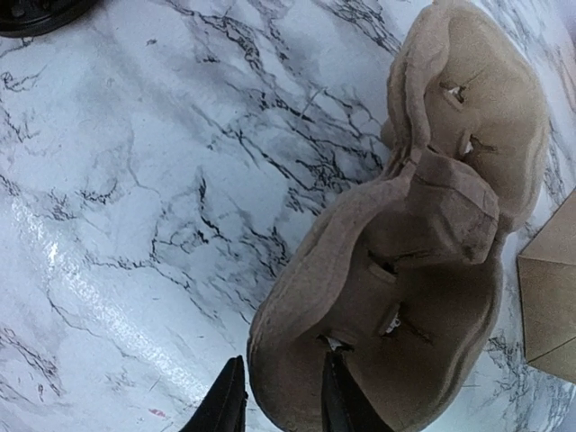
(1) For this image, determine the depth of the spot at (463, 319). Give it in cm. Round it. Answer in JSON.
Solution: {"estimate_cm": 11}
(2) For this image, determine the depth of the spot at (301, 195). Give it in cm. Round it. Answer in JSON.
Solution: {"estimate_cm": 15}
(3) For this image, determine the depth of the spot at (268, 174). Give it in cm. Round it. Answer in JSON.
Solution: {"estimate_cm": 14}
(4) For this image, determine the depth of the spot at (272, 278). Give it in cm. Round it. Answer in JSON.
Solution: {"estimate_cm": 15}
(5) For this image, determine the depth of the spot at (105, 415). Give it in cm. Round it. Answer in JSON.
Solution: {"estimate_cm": 13}
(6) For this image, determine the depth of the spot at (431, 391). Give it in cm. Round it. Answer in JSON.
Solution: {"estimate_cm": 11}
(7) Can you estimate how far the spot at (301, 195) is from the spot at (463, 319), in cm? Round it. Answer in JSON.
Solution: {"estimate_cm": 9}
